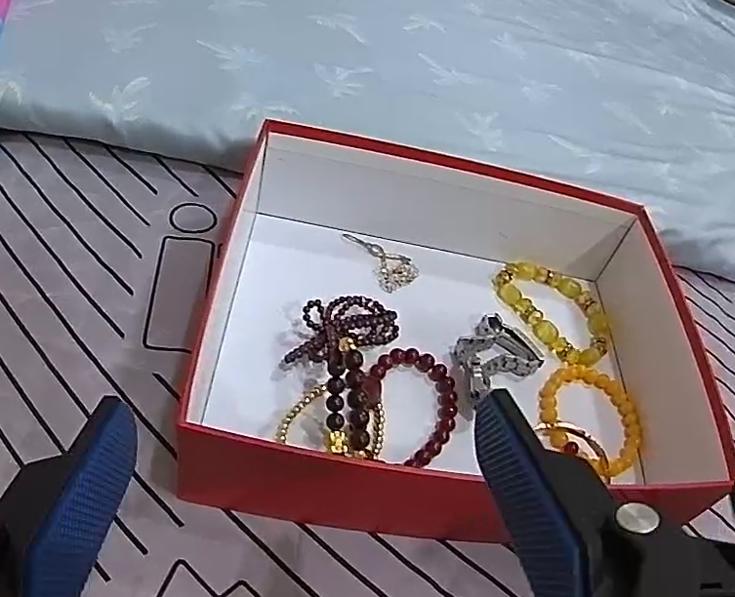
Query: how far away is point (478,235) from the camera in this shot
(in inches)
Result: 13.7 inches or so.
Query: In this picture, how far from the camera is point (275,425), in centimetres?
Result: Roughly 25.6 centimetres from the viewpoint.
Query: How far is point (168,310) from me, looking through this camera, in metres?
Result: I'd estimate 0.281 metres.
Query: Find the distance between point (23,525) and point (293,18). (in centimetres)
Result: Just about 46.1 centimetres.
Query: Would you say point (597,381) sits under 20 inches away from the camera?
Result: Yes.
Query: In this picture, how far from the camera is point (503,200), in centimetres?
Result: The depth is 32.9 centimetres.
